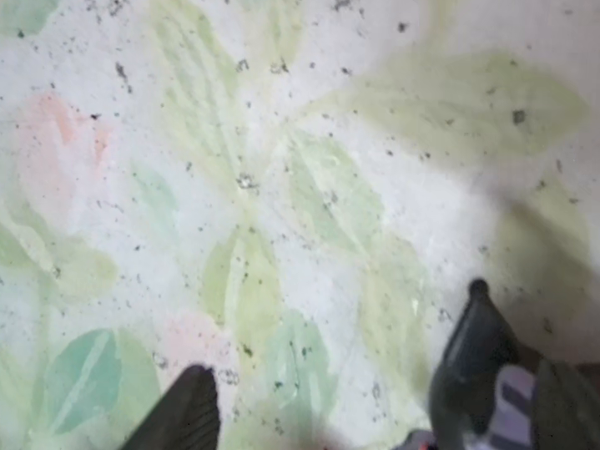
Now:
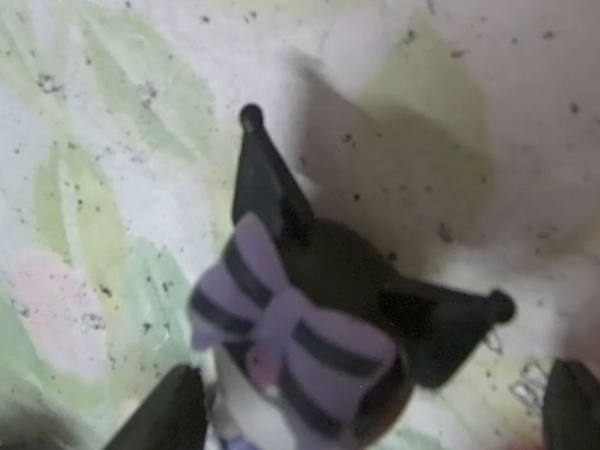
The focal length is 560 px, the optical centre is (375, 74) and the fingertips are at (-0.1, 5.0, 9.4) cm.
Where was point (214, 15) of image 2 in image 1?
[397, 151]
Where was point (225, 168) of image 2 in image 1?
[381, 261]
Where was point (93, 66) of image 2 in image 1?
[289, 173]
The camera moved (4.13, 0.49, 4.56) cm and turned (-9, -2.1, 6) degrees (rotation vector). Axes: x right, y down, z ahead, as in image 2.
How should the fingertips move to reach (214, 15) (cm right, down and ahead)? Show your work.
Match in image 1: (397, 151)
Lens distortion: small
With the camera's turn undone = (397, 151) rotated by (9, 2.1, -6) degrees = (421, 59)
Shift in x = 421 - 214 = 207 px
Pixels from centre = 421 - 375 = 46 px
Depth = (focal length · move right - pixels from centre · move ahead) / shift = (560 · 4.13 - 46 · 4.56) / 207 = (2312.8 - 209.76) / 207 = 2103.04 / 207 = 10.2 cm
Right of the camera = (x - centre x) · depth / focal length = (214 - 375) · 10.2 / 560 = -2.9 cm
Down from the camera = (y - centre y) · depth / focal length = (15 - 74) · 10.2 / 560 = -1.1 cm
From the fingertips = (right, down, depth) - fingertips = (-2.9, -1.1, 10.2) - (-0.1, 5.0, 9.4) = (-2.8, -6.1, 0.8) cm
Would the fingertips close on that exact spot? no
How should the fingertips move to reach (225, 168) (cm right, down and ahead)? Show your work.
Match in image 1: (381, 261)
Lens distortion: small
With the camera's turn undone = (381, 261) rotated by (9, 2.1, -6) degrees = (415, 165)
Shift in x = 415 - 225 = 190 px
Pixels from centre = 415 - 375 = 40 px
Depth = (focal length · move right - pixels from centre · move ahead) / shift = (560 · 4.13 - 40 · 4.56) / 190 = (2312.8 - 182.4) / 190 = 2130.4 / 190 = 11.2 cm
Right of the camera = (x - centre x) · depth / focal length = (225 - 375) · 11.2 / 560 = -3.0 cm
Down from the camera = (y - centre y) · depth / focal length = (168 - 74) · 11.2 / 560 = 1.9 cm
From the fingertips = (right, down, depth) - fingertips = (-3.0, 1.9, 11.2) - (-0.1, 5.0, 9.4) = (-2.9, -3.1, 1.8) cm
Would the fingertips close on that exact spot? no
